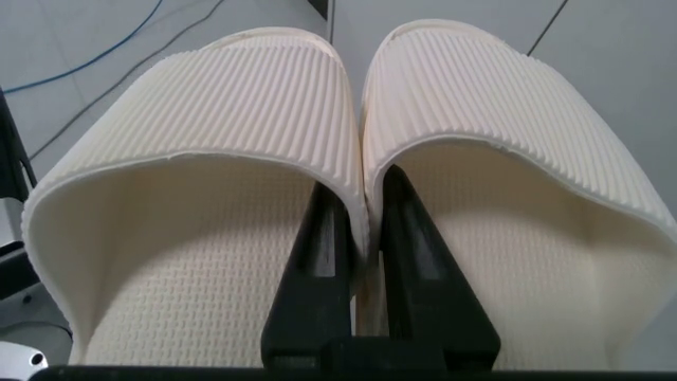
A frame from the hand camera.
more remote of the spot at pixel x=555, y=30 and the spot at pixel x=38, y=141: the spot at pixel x=38, y=141
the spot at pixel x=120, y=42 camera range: 98.2 cm
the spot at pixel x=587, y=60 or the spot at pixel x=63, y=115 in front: the spot at pixel x=587, y=60
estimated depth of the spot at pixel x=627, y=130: 24.5 cm
